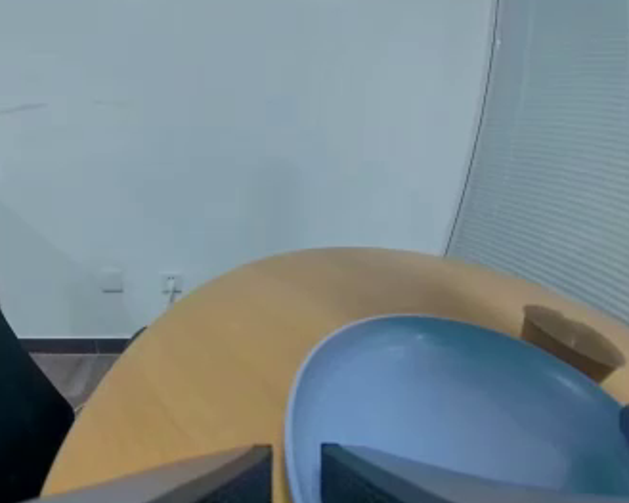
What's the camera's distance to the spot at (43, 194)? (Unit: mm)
832 millimetres
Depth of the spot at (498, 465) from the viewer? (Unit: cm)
12.8 centimetres
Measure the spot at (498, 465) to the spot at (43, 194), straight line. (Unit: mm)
1372 millimetres
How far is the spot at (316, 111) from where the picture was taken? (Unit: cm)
102.2 centimetres
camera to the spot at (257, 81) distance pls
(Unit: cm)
94.4 centimetres
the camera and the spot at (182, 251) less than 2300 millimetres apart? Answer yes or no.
yes
